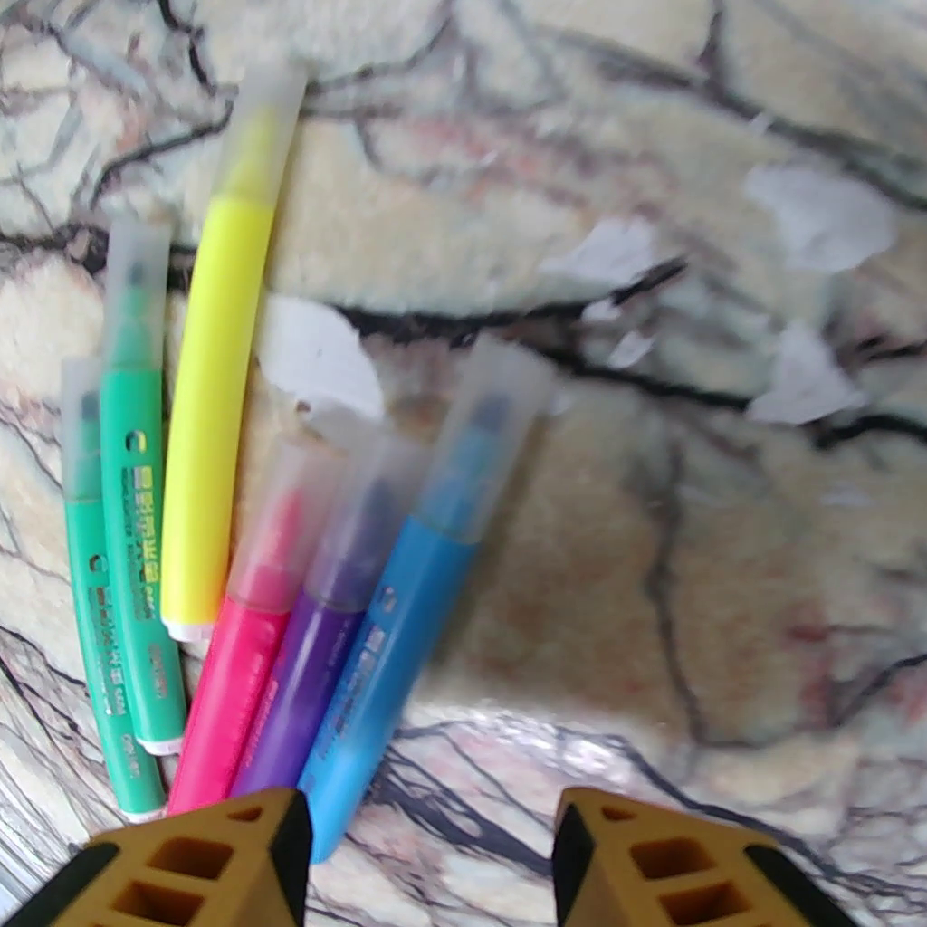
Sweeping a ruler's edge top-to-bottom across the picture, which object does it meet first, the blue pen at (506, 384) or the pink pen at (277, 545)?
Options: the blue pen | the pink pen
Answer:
the blue pen
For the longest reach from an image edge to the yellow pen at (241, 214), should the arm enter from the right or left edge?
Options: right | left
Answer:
right
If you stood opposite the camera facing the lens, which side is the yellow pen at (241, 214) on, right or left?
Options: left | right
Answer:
right
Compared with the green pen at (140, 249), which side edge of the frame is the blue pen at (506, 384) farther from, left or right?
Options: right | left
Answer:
left
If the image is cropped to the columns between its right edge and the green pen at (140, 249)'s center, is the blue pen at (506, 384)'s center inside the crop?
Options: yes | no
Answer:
yes
